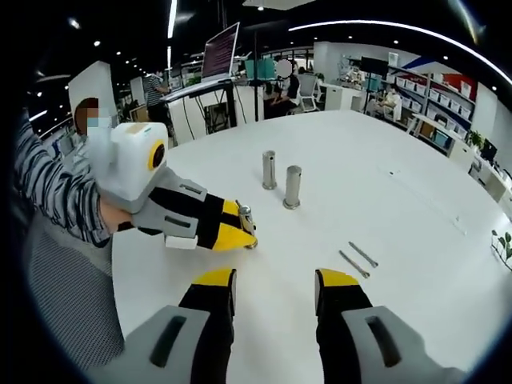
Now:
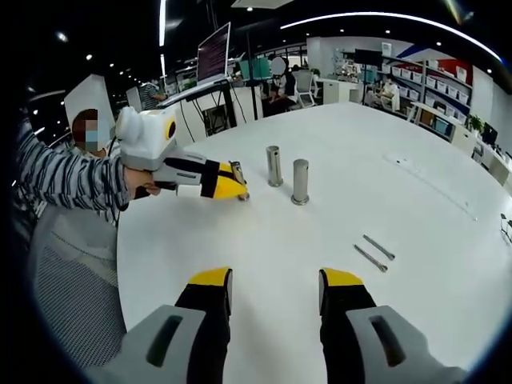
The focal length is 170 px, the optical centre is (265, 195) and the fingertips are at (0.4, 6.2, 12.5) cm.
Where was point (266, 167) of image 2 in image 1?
[261, 170]
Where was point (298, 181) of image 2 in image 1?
[291, 186]
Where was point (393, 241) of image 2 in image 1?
[378, 249]
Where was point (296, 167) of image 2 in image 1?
[289, 173]
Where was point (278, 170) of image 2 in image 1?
[272, 174]
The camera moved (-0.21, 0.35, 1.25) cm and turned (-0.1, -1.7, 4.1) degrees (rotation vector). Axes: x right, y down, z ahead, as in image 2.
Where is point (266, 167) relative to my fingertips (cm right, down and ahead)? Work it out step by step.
Match in image 1: (261, 170)
Lens distortion: small
With the camera's turn undone = (261, 170) rotated by (0.1, 1.7, -4.1) degrees = (264, 170)
Shift in y = 170 - 167 = 3 px, too small to triangulate
Depth by eye: about 32.6 cm
Right of the camera = (x - centre x) * depth / focal length = (266 - 265) * 32.6 / 170 = 0.2 cm
Down from the camera = (y - centre y) * depth / focal length = (167 - 195) * 32.6 / 170 = -5.4 cm
From the fingertips = (right, down, depth) - fingertips = (0.2, -5.4, 32.6) - (0.4, 6.2, 12.5) = (-0.2, -11.6, 20.1) cm
Is that point where the fingertips would close? no
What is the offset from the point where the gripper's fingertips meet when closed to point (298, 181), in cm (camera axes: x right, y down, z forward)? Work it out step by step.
Match in image 1: (291, 186)
Lens distortion: small
With the camera's turn undone = (291, 186) rotated by (0.1, 1.7, -4.1) degrees = (295, 184)
Shift in x = 295 - 298 = -3 px, too small to triangulate
Depth by eye: about 21.9 cm
Right of the camera = (x - centre x) * depth / focal length = (298 - 265) * 21.9 / 170 = 4.3 cm
Down from the camera = (y - centre y) * depth / focal length = (181 - 195) * 21.9 / 170 = -1.8 cm
From the fingertips = (right, down, depth) - fingertips = (4.3, -1.8, 21.9) - (0.4, 6.2, 12.5) = (3.9, -8.0, 9.4) cm
Is that point where the fingertips would close? no
